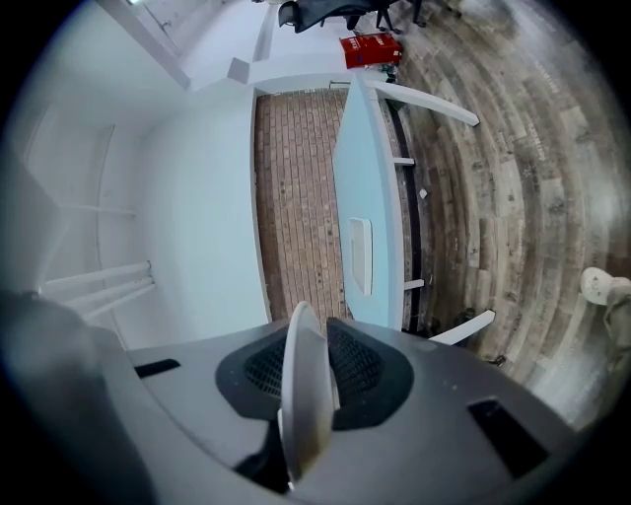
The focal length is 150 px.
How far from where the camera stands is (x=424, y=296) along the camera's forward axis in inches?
49.61

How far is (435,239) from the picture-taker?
42.50 inches

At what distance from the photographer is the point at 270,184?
123.8cm

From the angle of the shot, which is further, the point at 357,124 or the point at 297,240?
the point at 297,240

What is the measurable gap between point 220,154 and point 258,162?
365 mm

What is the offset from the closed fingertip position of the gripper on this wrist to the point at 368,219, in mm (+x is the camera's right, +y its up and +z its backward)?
(203, 169, -441)

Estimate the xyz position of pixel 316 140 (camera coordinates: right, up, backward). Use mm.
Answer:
(1, 1008, -1196)

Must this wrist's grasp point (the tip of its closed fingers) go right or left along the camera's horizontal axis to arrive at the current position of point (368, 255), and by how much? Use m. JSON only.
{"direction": "right", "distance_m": 0.209}

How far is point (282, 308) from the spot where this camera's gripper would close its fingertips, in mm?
1381

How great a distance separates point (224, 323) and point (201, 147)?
172.2 cm

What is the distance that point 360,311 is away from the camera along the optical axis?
811mm

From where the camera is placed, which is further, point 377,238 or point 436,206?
point 436,206

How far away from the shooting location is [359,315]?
33.39 inches

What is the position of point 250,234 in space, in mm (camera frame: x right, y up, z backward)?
(-531, 125, -1140)

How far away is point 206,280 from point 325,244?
3.786 ft

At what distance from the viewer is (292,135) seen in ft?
3.90

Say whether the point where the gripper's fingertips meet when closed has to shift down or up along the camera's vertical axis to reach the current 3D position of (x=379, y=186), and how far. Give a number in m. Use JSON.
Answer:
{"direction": "up", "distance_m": 0.256}

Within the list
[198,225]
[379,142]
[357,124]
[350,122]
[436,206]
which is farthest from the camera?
[198,225]

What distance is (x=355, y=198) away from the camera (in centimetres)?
71.1

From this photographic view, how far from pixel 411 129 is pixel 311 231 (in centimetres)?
140.4

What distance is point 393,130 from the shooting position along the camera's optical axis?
1179 millimetres

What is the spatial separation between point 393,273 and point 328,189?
39.43 inches

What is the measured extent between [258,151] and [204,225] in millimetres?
842

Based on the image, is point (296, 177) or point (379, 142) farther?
point (296, 177)

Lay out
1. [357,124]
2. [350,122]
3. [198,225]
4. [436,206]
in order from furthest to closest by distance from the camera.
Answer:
1. [198,225]
2. [436,206]
3. [350,122]
4. [357,124]

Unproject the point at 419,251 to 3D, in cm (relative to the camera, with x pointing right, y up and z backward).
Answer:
(100.5, -1.2, -129.4)

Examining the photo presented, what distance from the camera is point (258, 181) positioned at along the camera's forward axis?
123.3cm
